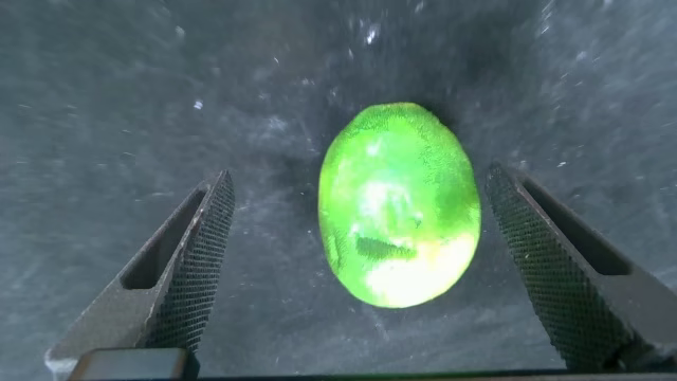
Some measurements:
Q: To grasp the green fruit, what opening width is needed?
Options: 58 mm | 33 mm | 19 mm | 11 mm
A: 58 mm
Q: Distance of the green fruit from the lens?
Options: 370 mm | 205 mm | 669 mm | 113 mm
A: 113 mm
